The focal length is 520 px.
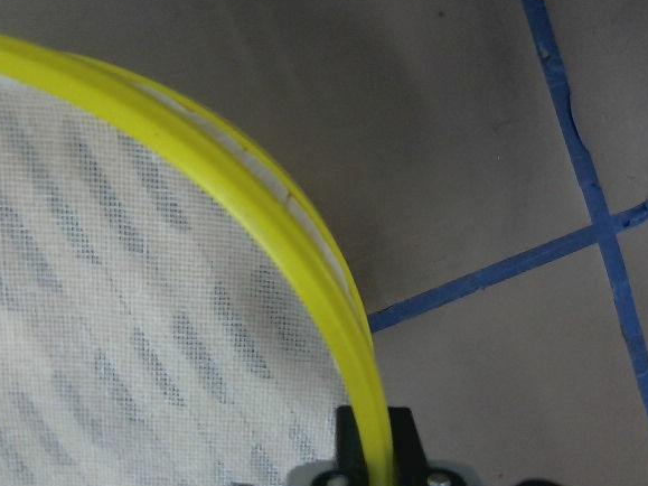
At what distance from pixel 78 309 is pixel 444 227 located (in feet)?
0.545

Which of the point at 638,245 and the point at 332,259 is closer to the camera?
the point at 332,259

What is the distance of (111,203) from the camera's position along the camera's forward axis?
0.153 m

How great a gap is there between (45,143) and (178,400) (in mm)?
89

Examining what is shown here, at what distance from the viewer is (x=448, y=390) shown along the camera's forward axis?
0.268 meters

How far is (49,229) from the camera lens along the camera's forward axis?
0.158 m

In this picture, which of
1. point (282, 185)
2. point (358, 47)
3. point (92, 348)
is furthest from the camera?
point (358, 47)

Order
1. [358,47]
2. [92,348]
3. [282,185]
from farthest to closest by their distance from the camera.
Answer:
1. [358,47]
2. [92,348]
3. [282,185]

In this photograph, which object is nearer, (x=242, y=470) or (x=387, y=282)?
(x=242, y=470)

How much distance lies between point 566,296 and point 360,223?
0.113 meters

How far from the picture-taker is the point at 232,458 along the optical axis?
174 millimetres

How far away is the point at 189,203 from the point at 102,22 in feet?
0.447

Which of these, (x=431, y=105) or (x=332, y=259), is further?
(x=431, y=105)

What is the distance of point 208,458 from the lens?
176 mm

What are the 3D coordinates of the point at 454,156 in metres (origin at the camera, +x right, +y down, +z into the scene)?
(0.063, -0.042, 0.250)

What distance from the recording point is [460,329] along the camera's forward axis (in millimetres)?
264

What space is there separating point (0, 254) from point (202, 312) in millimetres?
65

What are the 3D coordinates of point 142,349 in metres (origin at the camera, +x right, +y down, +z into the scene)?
(-0.059, 0.035, 0.170)

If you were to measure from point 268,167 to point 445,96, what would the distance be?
0.140m

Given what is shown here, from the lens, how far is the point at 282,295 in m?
0.154

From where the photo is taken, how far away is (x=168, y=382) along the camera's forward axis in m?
0.172

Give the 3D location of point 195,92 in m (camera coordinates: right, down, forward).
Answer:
(-0.059, -0.069, 0.241)

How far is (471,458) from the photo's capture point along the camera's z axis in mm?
275
